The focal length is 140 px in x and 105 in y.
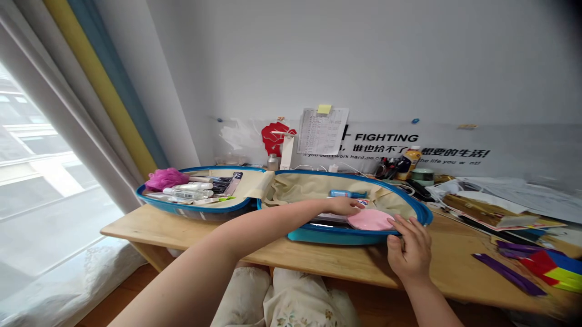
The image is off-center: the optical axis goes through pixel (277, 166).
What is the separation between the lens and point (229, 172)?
64.3cm

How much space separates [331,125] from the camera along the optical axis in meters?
0.71

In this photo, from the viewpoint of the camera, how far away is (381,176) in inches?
29.23

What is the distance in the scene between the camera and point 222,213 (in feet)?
1.26

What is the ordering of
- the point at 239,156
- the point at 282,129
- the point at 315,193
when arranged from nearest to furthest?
the point at 315,193
the point at 282,129
the point at 239,156

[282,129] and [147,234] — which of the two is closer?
[147,234]

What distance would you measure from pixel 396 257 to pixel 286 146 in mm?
652

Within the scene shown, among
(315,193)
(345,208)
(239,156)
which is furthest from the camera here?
(239,156)

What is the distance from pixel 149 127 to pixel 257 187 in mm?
654

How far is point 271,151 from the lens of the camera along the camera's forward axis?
84.4 centimetres

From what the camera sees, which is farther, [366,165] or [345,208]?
[366,165]

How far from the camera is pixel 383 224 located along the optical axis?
0.34 m

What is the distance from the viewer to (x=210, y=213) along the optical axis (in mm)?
377

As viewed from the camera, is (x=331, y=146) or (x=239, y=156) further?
(x=239, y=156)

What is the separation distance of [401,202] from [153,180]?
2.635 feet

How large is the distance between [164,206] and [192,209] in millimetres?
103

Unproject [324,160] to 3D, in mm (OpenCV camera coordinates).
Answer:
(273, -49, 838)

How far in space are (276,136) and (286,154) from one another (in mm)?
145

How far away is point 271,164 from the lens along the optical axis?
0.82m

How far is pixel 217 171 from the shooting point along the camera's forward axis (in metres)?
0.65

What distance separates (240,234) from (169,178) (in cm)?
46.6

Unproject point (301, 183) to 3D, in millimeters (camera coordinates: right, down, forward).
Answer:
(96, 95, 592)

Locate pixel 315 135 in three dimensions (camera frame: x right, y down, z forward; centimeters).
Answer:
(19.9, -21.3, 75.7)
